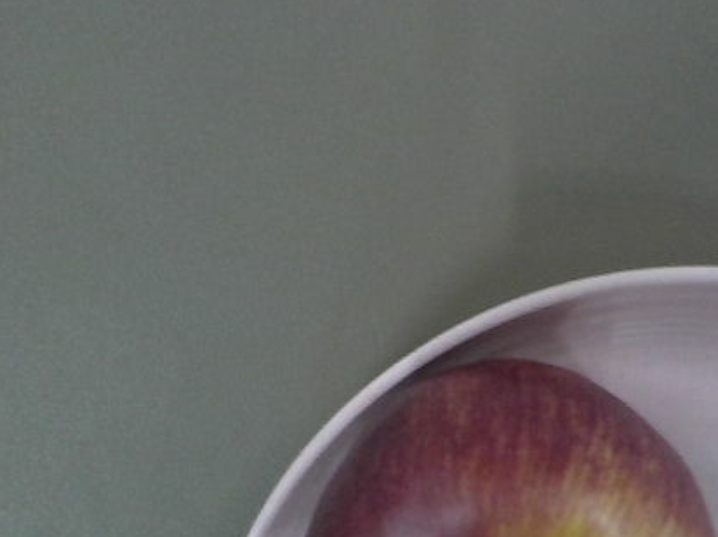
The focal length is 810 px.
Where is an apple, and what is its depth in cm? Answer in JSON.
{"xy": [499, 464], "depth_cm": 13.4}
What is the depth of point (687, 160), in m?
0.182
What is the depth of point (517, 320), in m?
0.163
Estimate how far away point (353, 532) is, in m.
0.136
